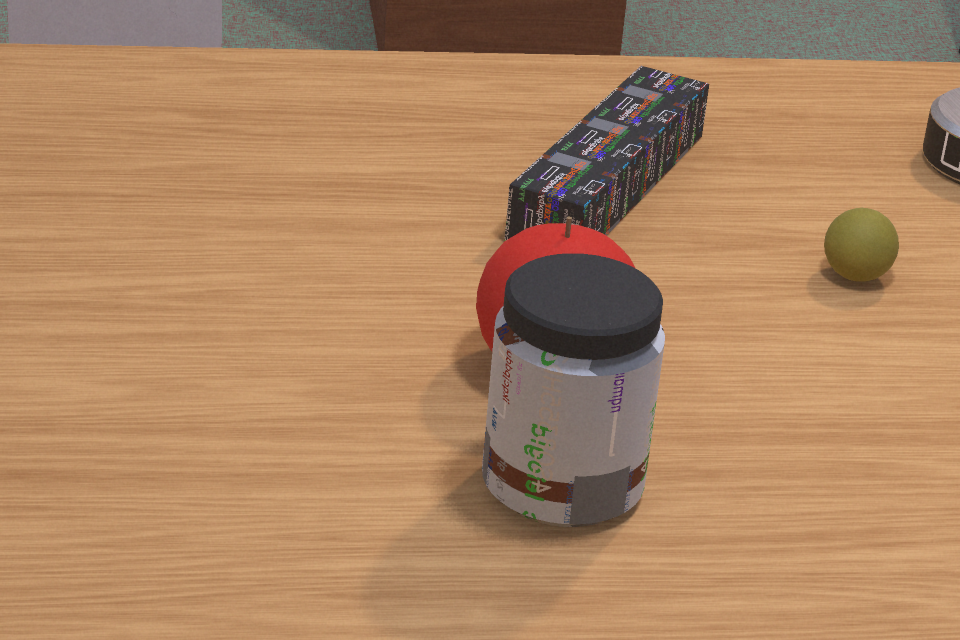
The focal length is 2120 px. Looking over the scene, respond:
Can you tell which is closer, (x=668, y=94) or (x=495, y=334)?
(x=495, y=334)

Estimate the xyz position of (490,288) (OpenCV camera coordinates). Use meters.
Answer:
(0.005, -0.015, 1.011)

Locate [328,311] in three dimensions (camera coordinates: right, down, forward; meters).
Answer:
(-0.077, -0.004, 1.083)

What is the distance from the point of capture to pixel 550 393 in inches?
35.40

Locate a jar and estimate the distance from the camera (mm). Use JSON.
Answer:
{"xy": [573, 389], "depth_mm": 896}

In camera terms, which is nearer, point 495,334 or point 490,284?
point 495,334

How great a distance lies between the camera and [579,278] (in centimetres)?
92.2

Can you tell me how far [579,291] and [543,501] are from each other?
94mm

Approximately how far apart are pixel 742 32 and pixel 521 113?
2.168m

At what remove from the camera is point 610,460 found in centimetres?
91.9

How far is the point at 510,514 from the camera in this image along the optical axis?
0.945 meters

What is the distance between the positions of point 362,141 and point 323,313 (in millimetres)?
198

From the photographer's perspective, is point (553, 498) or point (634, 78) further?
point (634, 78)

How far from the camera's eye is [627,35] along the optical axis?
3360 millimetres

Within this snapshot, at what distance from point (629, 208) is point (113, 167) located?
0.293 m

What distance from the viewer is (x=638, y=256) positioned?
1.156 meters

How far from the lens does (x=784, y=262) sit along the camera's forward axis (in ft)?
3.812

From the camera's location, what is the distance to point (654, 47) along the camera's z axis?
130.98 inches

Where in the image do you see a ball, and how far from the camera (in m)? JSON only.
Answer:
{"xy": [861, 244], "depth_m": 1.124}
